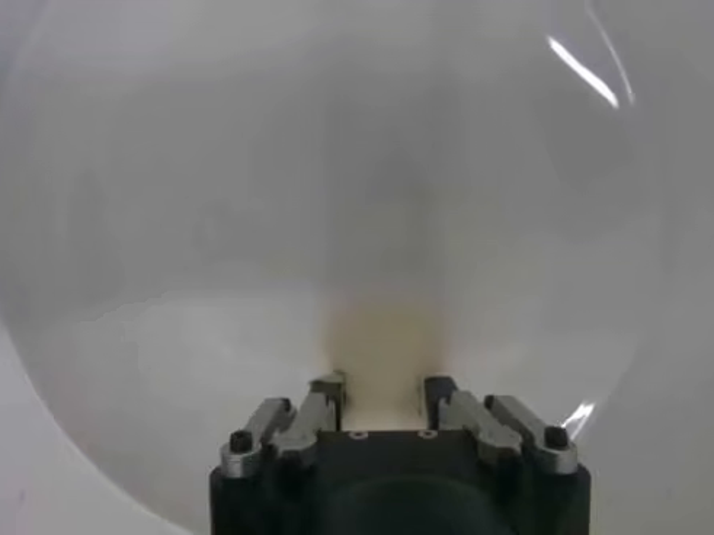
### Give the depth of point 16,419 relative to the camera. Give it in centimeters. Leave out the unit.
22.3

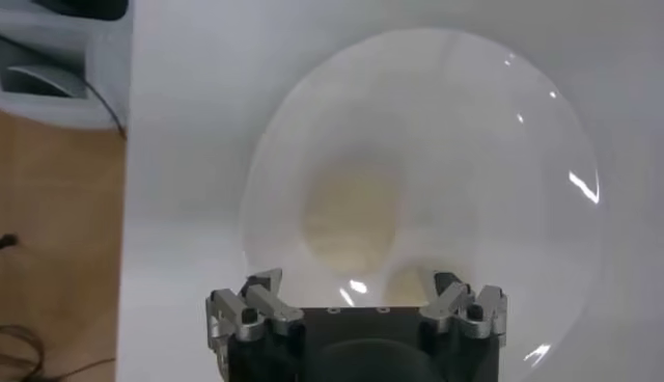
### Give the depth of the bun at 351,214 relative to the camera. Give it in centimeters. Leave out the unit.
29.8

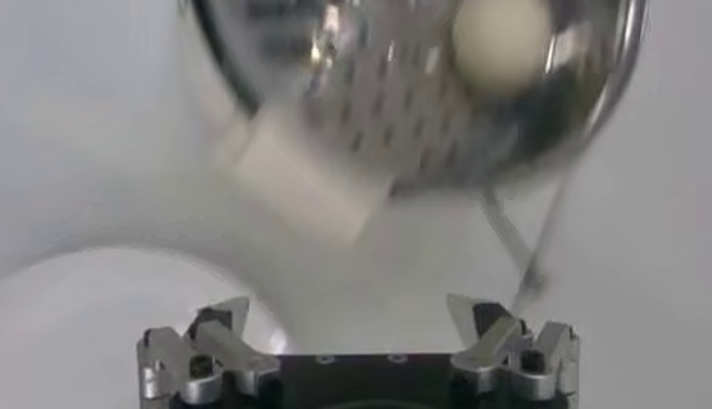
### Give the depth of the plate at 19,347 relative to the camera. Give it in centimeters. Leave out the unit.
37.1

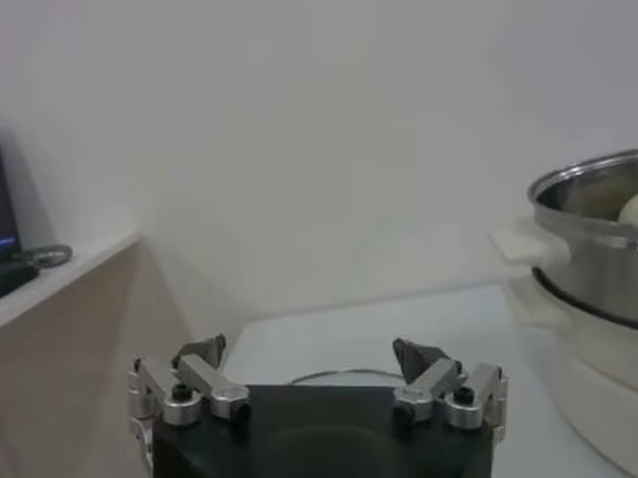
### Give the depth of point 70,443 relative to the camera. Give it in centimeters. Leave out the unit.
89.2

